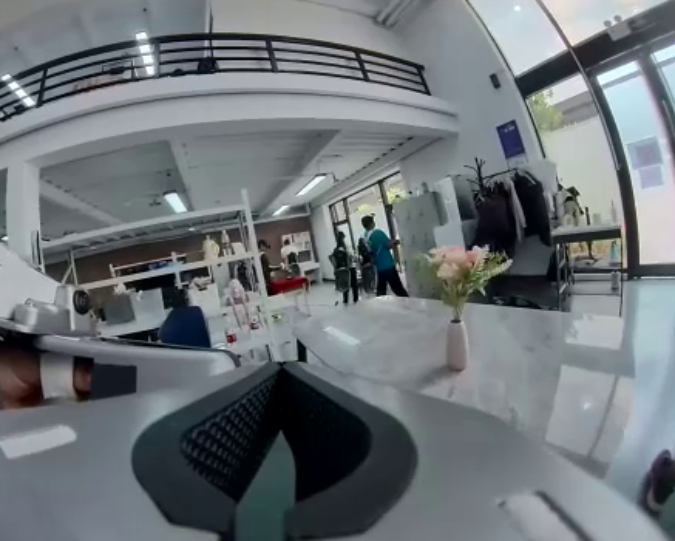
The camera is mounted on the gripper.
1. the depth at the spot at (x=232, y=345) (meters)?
1.86
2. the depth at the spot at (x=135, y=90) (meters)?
1.16
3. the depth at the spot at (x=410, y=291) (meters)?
4.45
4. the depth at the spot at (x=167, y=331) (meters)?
1.46
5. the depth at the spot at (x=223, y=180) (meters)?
3.58
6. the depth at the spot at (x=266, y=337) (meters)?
2.04
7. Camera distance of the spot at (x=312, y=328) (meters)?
1.10
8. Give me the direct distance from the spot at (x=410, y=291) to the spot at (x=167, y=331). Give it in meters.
3.98
